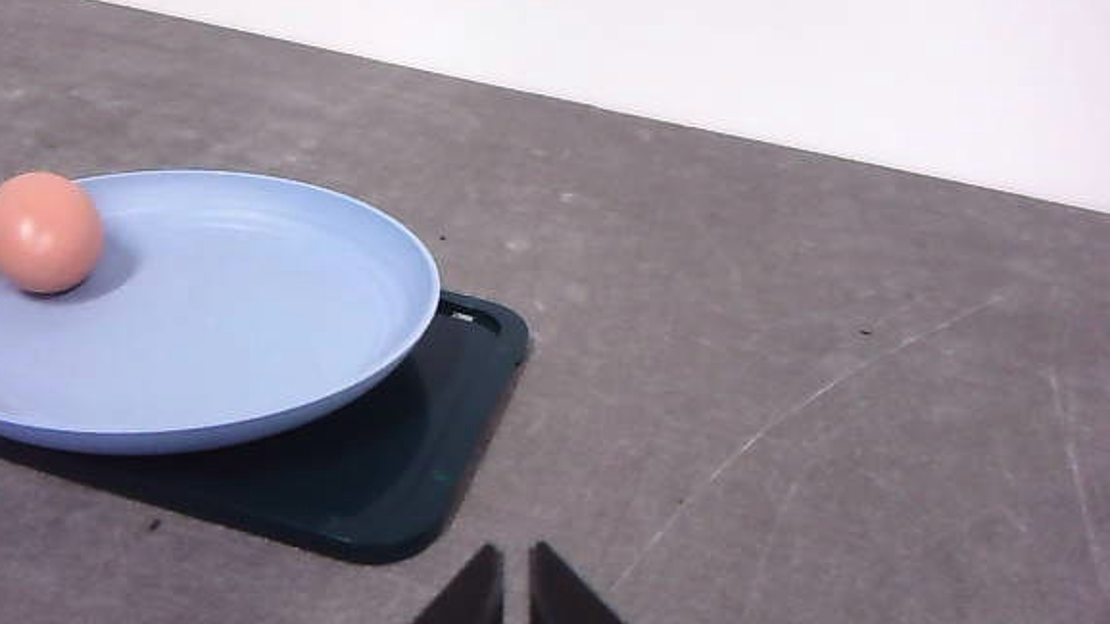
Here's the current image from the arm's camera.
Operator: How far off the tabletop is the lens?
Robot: Approx. 8.2 inches.
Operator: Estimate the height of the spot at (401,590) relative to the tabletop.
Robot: Approx. 0.0 inches.
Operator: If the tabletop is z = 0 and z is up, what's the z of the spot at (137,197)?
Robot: Approx. 0.9 inches.
